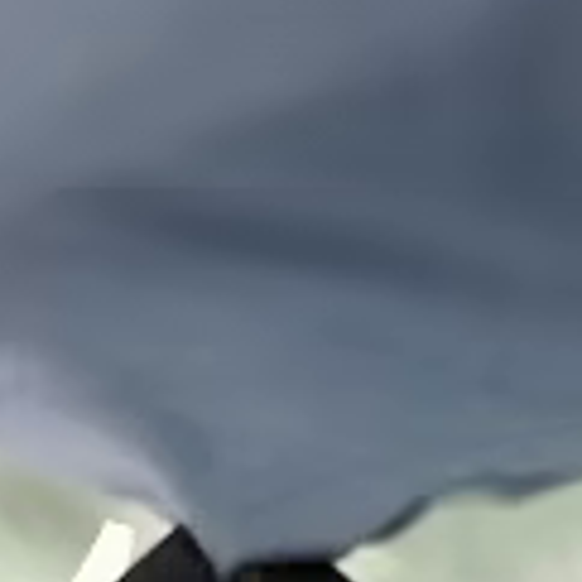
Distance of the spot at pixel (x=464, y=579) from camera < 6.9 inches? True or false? false
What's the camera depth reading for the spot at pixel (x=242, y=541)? Close to 7.0 inches.
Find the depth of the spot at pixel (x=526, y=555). Somewhere near 11.4 inches.
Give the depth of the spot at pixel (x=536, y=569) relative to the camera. I'd estimate 11.4 inches.
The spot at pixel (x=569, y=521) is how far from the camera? It's about 11.1 inches away.
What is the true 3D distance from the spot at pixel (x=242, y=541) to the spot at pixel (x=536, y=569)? 5.3 inches
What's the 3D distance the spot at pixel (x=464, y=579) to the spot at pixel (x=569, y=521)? 1.5 inches
